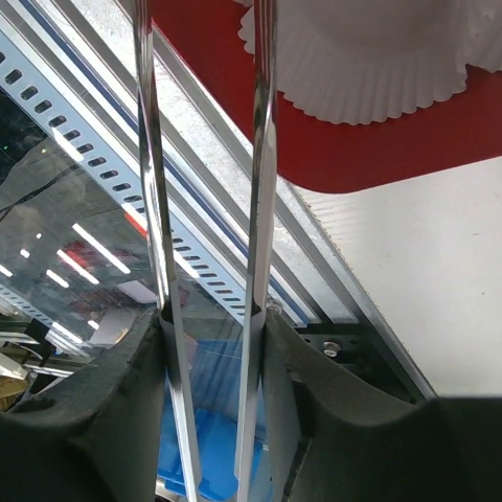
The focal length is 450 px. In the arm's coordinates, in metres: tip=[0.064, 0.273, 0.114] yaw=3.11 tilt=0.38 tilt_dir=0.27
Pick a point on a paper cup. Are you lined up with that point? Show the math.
Paper cup: at (361, 63)
Spot straight below the gripper: (296, 121)
Offset right in the image ≈ 0.022 m
Offset up in the image ≈ 0.047 m
Image right, in the arm's axes = (cos(yaw), sin(yaw)) = (cos(3.11), sin(3.11)) = (-1.000, 0.032)
Image up, in the arm's axes = (-sin(yaw), cos(yaw)) = (-0.032, -1.000)
Move = offset right × image right + offset up × image up = 0.022 × (-1.000, 0.032) + 0.047 × (-0.032, -1.000) = (-0.024, -0.046) m
New position = tip + move = (0.064, 0.273) + (-0.024, -0.046) = (0.040, 0.227) m
Length of the move = √((-0.024)² + (-0.046)²) = 0.052 m
Lined up (within 0.02 m)? 0.052 ≥ 0.02, so no
